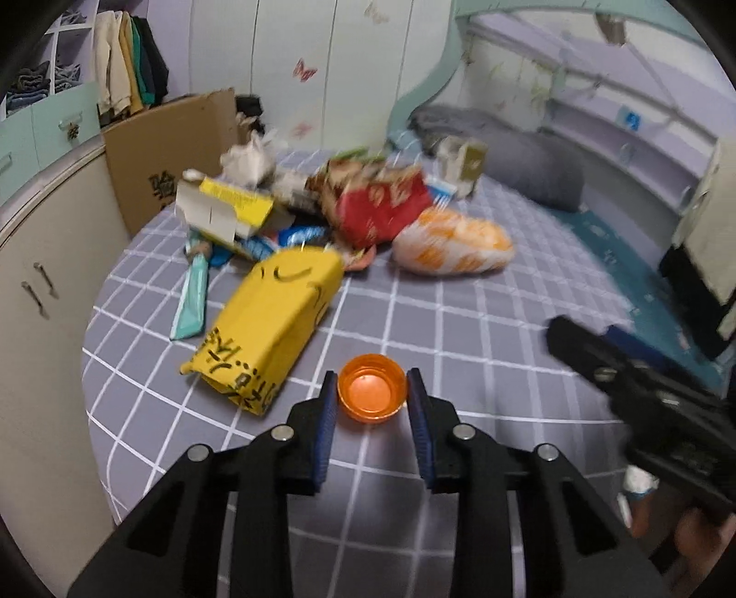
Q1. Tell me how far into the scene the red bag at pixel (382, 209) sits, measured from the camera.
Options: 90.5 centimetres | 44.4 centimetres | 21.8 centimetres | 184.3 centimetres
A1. 21.8 centimetres

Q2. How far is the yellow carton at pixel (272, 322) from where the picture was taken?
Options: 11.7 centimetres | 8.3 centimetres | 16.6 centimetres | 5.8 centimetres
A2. 11.7 centimetres

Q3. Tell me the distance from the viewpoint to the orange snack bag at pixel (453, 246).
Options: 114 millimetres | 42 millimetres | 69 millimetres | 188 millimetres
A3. 188 millimetres

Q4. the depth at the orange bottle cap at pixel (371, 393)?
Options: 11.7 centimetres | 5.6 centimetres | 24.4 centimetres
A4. 11.7 centimetres

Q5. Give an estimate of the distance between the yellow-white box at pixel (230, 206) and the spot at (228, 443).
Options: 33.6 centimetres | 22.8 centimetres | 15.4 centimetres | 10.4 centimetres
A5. 15.4 centimetres

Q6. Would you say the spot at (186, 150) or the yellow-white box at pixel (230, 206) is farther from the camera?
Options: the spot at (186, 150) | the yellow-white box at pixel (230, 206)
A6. the spot at (186, 150)

